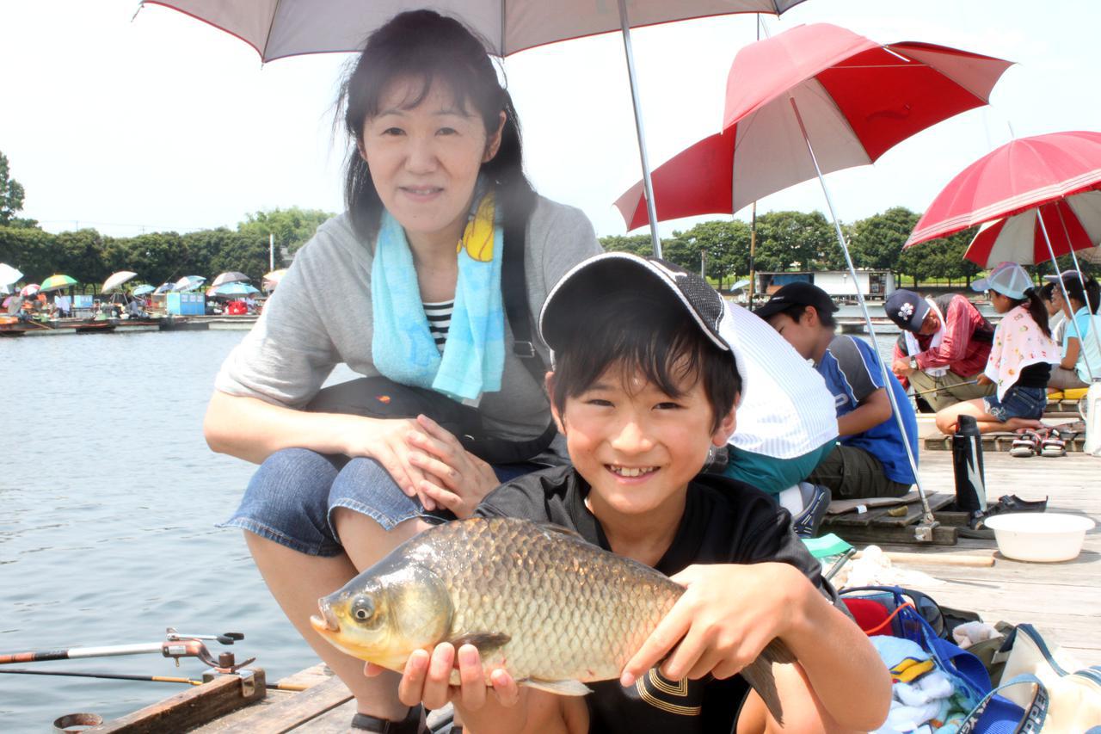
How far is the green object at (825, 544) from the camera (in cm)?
437.1
